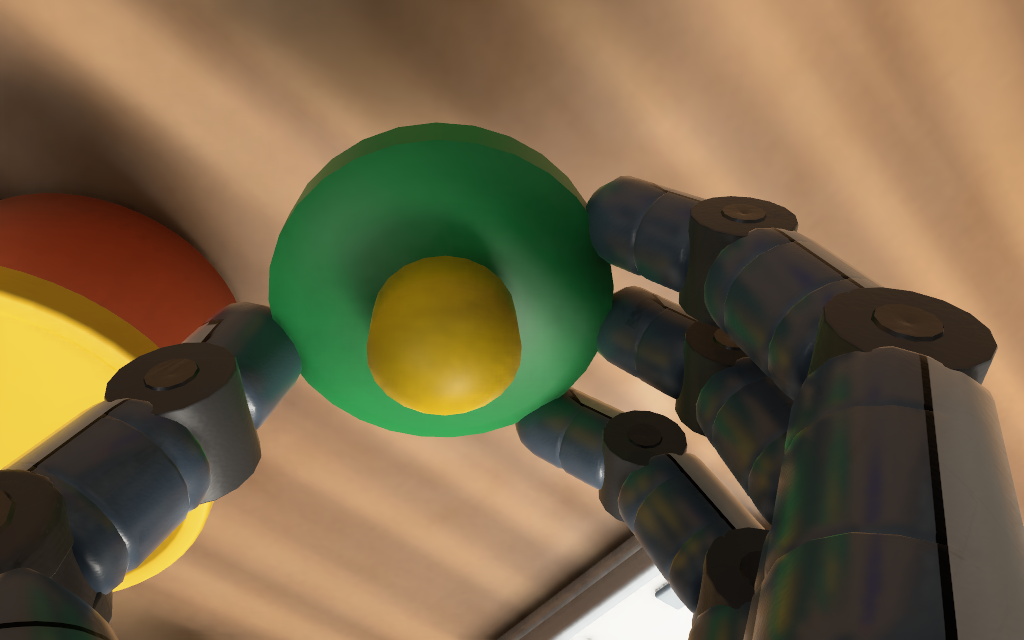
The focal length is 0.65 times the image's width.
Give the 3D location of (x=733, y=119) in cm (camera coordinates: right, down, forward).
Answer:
(6.4, -5.8, 19.5)

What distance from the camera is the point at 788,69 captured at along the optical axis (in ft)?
0.62

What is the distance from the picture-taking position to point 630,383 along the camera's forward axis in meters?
0.24

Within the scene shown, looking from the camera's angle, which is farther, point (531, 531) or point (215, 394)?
point (531, 531)

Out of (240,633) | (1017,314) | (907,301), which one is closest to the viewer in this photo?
(907,301)

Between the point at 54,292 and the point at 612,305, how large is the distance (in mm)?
120

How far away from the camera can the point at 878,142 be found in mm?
202

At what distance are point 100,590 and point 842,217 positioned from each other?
0.702 ft

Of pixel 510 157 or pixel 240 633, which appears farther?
pixel 240 633

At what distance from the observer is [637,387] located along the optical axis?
24.5 centimetres

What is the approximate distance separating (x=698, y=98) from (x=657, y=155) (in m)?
0.02

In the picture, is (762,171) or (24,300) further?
(762,171)

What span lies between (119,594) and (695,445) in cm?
24.5

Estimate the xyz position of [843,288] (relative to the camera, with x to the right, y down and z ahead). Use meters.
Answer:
(0.041, -0.004, 0.083)

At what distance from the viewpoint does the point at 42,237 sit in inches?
6.57

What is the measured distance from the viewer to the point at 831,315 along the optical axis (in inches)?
3.05

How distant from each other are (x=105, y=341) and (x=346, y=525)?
5.81 inches

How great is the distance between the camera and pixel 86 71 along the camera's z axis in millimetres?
176

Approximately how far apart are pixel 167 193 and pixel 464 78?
92 mm

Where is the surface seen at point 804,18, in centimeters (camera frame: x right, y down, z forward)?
(7.9, -8.1, 18.2)

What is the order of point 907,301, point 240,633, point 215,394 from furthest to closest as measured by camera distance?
point 240,633, point 215,394, point 907,301

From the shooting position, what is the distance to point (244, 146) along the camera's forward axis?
0.620 feet

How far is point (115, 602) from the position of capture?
0.933ft
